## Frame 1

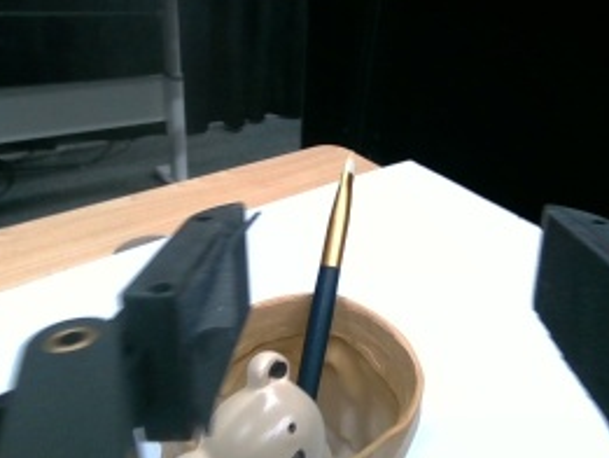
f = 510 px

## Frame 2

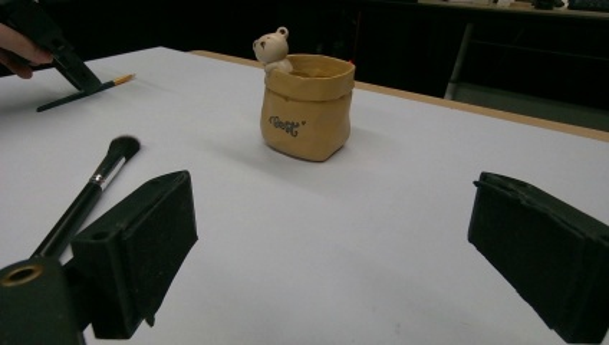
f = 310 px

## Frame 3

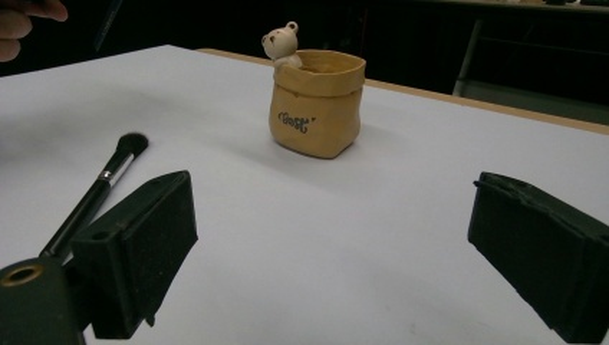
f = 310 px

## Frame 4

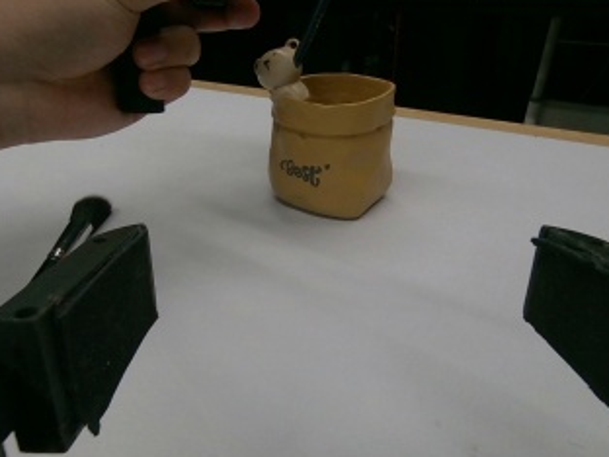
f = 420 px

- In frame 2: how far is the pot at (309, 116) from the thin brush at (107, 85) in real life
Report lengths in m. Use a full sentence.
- The vector from the thin brush at (107, 85) to the pot at (309, 116) has a length of 0.34 metres.
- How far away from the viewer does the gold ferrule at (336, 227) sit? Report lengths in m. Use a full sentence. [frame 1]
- The depth of the gold ferrule at (336, 227) is 0.17 metres.
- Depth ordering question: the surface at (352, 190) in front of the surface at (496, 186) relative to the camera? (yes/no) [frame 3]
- No.
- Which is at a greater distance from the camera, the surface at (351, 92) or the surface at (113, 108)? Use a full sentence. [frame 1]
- Seen from the camera, of the surface at (351, 92) and the surface at (113, 108) the further one is the surface at (113, 108).
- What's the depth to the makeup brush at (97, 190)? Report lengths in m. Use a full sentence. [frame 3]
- The distance between the lens and the makeup brush at (97, 190) is 0.22 metres.
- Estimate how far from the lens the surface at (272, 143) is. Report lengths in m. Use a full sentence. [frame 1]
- Along the camera's viewing axis, the surface at (272, 143) is 2.14 metres out.
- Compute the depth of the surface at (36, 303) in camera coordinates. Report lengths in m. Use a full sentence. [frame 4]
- The surface at (36, 303) sits 0.06 metres from the camera.
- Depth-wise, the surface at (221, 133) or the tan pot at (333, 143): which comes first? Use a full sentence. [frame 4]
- Between the surface at (221, 133) and the tan pot at (333, 143), the one more in the foreground is the tan pot at (333, 143).
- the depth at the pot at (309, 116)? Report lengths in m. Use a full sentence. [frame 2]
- The pot at (309, 116) has a depth from the camera of 0.26 metres.
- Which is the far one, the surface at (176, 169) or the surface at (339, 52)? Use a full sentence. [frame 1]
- Comparing the surface at (176, 169) with the surface at (339, 52), the object at greater depth is the surface at (176, 169).
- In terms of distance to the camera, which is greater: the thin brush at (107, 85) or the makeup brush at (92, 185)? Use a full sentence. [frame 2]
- When the thin brush at (107, 85) and the makeup brush at (92, 185) are compared by camera distance, the farther is the thin brush.
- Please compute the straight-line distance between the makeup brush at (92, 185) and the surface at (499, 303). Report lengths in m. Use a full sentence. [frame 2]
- The actual distance between the makeup brush at (92, 185) and the surface at (499, 303) is close to 0.28 metres.
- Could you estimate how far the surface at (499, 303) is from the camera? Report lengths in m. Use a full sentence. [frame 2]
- The surface at (499, 303) lies at roughly 0.17 metres from the camera.
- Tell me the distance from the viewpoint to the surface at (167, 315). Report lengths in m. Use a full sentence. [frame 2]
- The range from the camera to the surface at (167, 315) is 0.16 metres.
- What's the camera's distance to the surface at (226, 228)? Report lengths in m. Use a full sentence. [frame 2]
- The range from the camera to the surface at (226, 228) is 0.21 metres.
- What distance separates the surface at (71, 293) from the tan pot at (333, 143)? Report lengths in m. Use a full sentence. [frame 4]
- In the real scene, the surface at (71, 293) and the tan pot at (333, 143) are separated by 0.20 metres, point to point.
